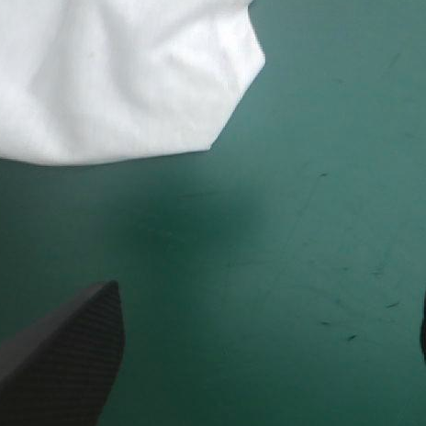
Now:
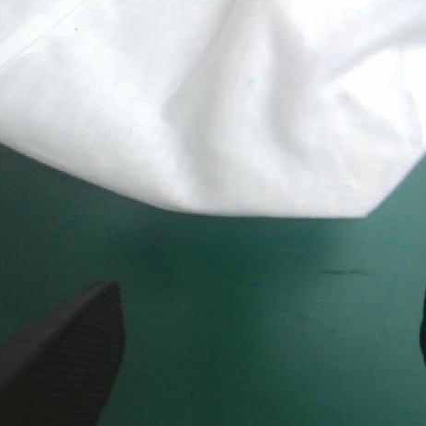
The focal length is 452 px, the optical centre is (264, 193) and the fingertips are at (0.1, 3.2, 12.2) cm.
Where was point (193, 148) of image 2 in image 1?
[56, 113]
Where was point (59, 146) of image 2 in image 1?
out of view
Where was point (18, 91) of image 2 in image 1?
out of view
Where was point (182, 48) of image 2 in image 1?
[34, 36]
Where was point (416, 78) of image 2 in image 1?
[227, 39]
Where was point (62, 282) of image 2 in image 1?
out of view
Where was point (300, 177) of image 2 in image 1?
[148, 124]
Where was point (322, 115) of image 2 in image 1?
[155, 74]
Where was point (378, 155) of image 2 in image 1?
[207, 100]
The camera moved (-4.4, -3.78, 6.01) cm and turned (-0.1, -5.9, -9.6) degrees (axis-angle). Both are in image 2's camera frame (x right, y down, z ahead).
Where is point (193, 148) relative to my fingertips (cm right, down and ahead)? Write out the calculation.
Match in image 1: (56, 113)
Lens distortion: small
Without the rotation = (56, 113) rotated by (0.1, 5.9, 9.6) degrees = (125, 87)
Shift in x = 125 - 193 = -68 px
Pixels from centre = 125 - 264 = -139 px
Depth = (focal length × move right - pixels from centre × move ahead) / shift = (452 × (-4.4) - (-139) × 6.01) / (-68) = (-1988.8 - (-835.39)) / (-68) = -1153.41 / (-68) = 17.0 cm
Right of the camera = (x - centre x) × depth / focal length = (193 - 264) × 17.0 / 452 = -2.7 cm
Down from the camera = (y - centre y) × depth / focal length = (148 - 193) × 17.0 / 452 = -1.7 cm
Offset = (right, down, depth) - fingertips = (-2.7, -1.7, 17.0) - (0.1, 3.2, 12.2) = (-2.8, -4.9, 4.8) cm
Between the fingers? no
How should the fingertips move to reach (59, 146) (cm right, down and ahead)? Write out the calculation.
Match in image 1: out of view, so can't triangulate
Depth by eye ≈ 17.2 cm
Right of the camera = (x - centre x) × depth / focal length = (59 - 264) × 17.2 / 452 = -7.8 cm
Down from the camera = (y - centre y) × depth / focal length = (146 - 193) × 17.2 / 452 = -1.8 cm
Offset = (right, down, depth) - fingertips = (-7.8, -1.8, 17.2) - (0.1, 3.2, 12.2) = (-7.9, -5.0, 5.0) cm
Between the fingers? no
